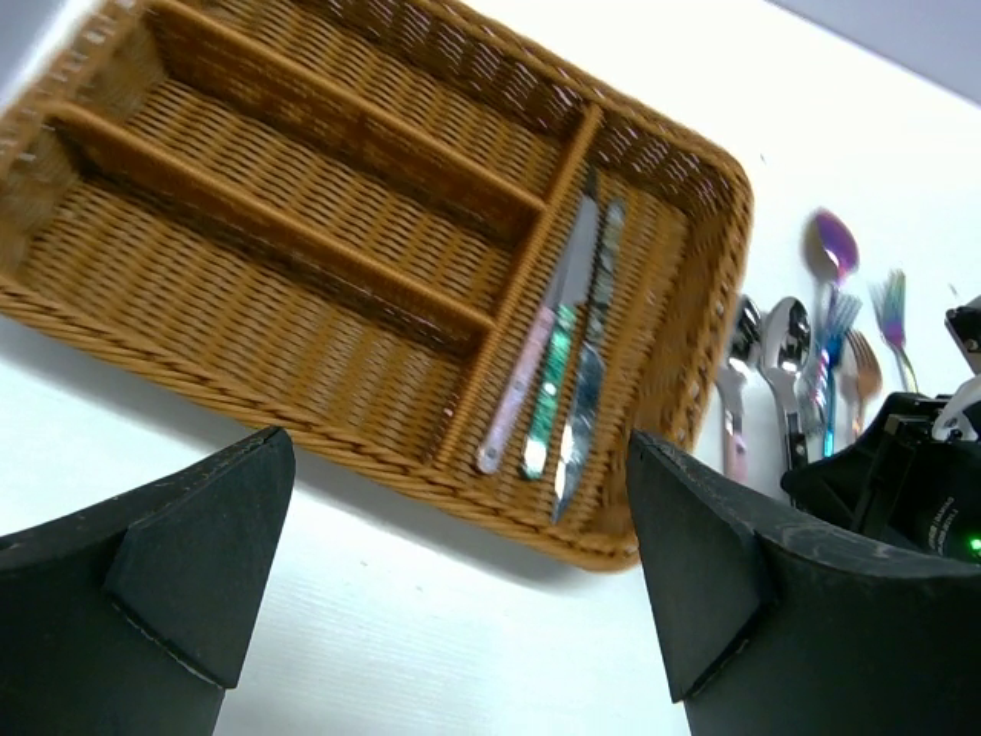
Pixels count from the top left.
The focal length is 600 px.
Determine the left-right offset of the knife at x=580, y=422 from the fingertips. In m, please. right by 0.068
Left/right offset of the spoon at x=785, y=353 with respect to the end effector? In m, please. right by 0.227
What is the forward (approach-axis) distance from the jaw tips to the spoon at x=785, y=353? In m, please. 0.207
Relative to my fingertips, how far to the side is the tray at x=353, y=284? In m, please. left by 0.069
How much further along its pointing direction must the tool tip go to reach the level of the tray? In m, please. 0.180
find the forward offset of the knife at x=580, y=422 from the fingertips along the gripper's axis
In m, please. 0.136
